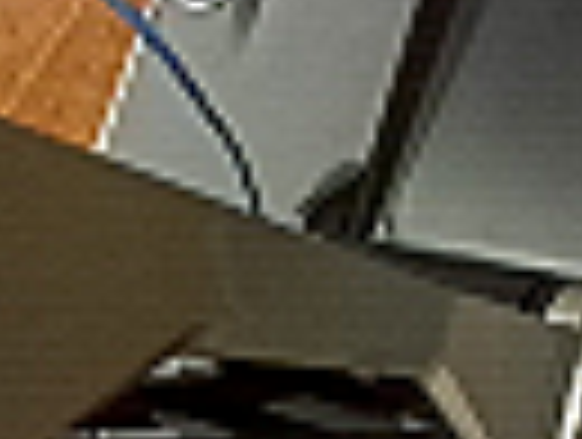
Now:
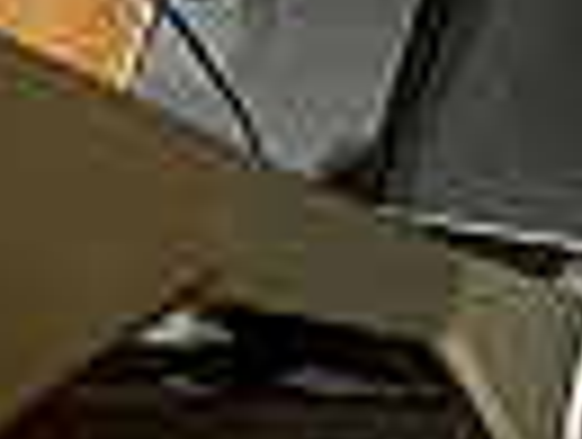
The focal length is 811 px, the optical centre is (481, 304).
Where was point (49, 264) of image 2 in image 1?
moved
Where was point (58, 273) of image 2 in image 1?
moved
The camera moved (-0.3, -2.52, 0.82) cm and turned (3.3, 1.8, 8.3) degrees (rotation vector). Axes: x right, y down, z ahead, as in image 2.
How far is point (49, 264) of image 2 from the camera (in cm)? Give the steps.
Same point in image 1: it moved, so can't triangulate
Depth by eye ≈ 13.7 cm
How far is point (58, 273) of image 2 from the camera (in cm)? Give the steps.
Same point in image 1: it moved, so can't triangulate
Depth by eye ≈ 14.0 cm
